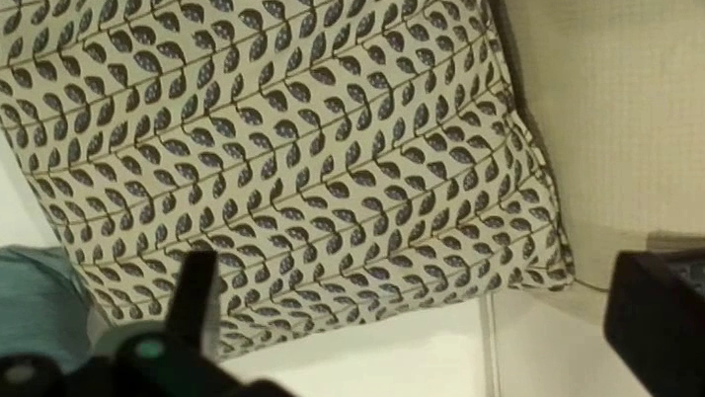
How far is the spot at pixel (605,183) to the brown pillow at (245,94)?

30.1 cm

Find the distance between the brown pillow at (245,94) and the camera.

53.9 cm

Now find how far the spot at pixel (149,266) is from the spot at pixel (190,64).

17.4 cm

Which one's further back, the spot at pixel (190,64) or the spot at pixel (525,183)?

the spot at pixel (525,183)

Which has the larger distance to the camera, the spot at pixel (128,87) or the spot at pixel (574,194)?

the spot at pixel (574,194)

Estimate the camera's range to the spot at pixel (124,183).

55.0 cm

